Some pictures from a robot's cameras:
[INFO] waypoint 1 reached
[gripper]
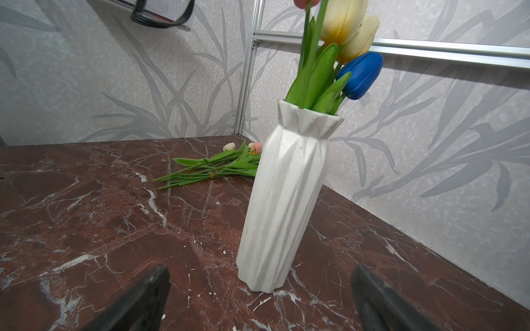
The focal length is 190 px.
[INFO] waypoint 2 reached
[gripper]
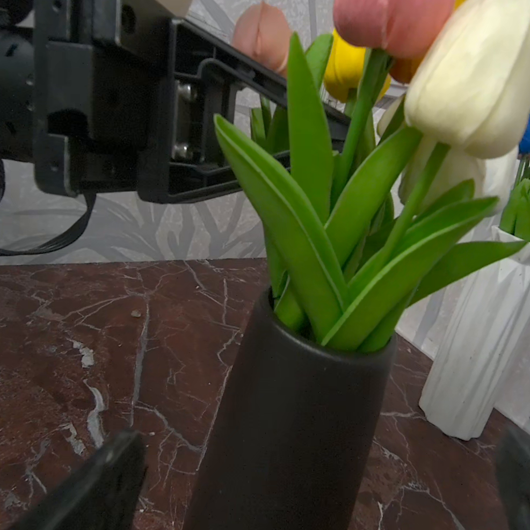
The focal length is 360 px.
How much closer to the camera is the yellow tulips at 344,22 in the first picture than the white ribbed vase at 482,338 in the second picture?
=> 25.7 cm
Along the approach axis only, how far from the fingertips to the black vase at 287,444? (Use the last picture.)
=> 4.2 cm
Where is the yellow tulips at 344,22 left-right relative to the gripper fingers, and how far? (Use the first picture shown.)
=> Right: 7.6 cm
